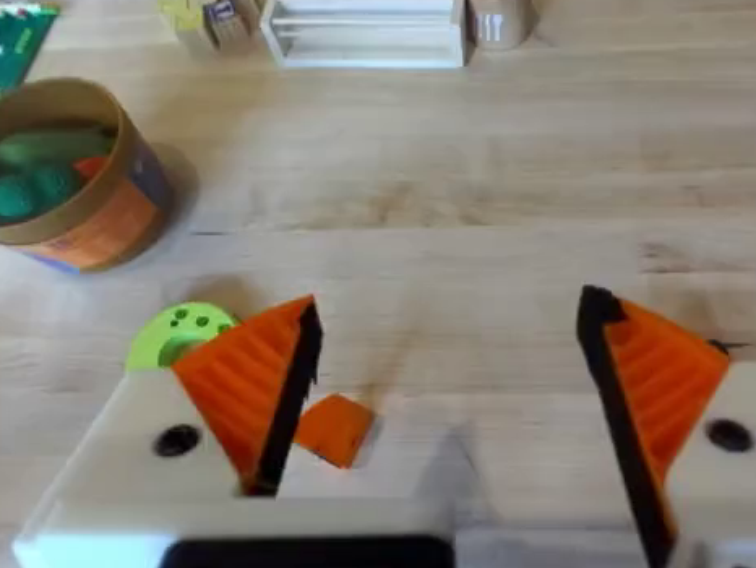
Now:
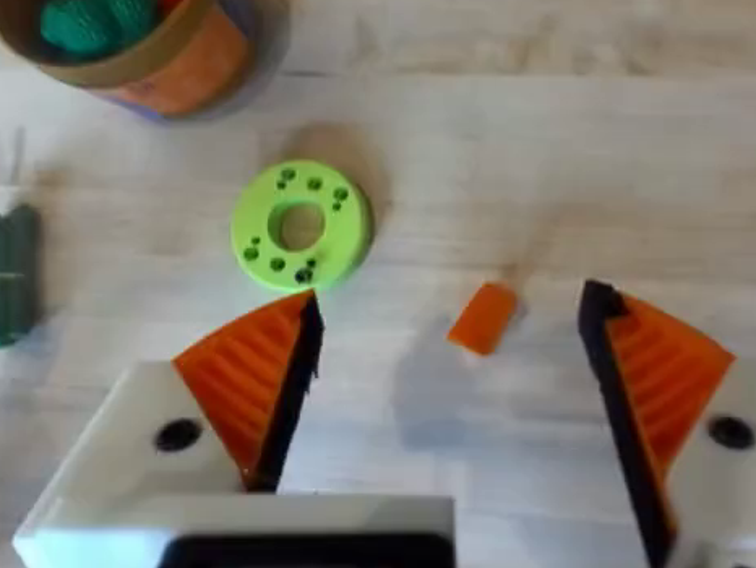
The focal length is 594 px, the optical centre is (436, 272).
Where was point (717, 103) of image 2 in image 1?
[534, 244]
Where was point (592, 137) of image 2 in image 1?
[437, 274]
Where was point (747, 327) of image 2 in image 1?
[567, 423]
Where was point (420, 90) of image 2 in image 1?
[300, 243]
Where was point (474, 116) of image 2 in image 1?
[342, 261]
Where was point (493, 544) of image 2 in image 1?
out of view
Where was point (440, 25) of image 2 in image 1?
[317, 193]
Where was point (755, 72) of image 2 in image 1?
[562, 219]
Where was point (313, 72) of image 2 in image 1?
[212, 232]
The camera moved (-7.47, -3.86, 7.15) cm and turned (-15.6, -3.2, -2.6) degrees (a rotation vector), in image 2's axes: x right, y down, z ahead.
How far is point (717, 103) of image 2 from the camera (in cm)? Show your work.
Match in image 1: (534, 244)
Lens distortion: small
With the camera's turn undone = (534, 244) rotated by (15.6, 3.2, 2.6) degrees = (580, 80)
Parallax in x = 580 - 717 = -137 px
Pixels from centre = 580 - 436 = 144 px
Depth = (focal length × move right - pixels from centre × move ahead) / parallax = (594 × (-7.47) - 144 × 7.15) / (-137) = (-4437.18 - 1029.6) / (-137) = -5466.78 / (-137) = 39.9 cm
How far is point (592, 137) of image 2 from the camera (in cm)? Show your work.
Match in image 1: (437, 274)
Lens distortion: small
With the camera's turn undone = (437, 274) rotated by (15.6, 3.2, 2.6) degrees = (475, 109)
Parallax in x = 475 - 592 = -117 px
Pixels from centre = 475 - 436 = 39 px
Depth = (focal length × move right - pixels from centre × move ahead) / parallax = (594 × (-7.47) - 39 × 7.15) / (-117) = (-4437.18 - 278.85) / (-117) = -4716.03 / (-117) = 40.3 cm
